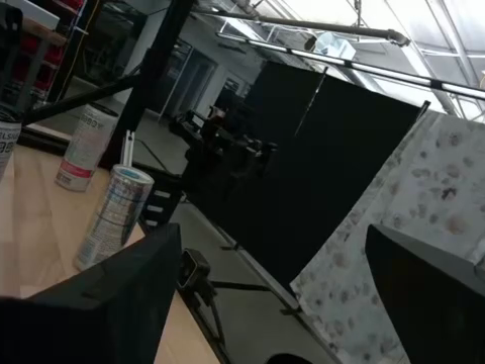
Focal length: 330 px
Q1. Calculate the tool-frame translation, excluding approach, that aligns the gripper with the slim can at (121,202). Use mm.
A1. Left 163 mm, then down 98 mm.

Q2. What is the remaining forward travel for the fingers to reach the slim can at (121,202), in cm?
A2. 26.3 cm.

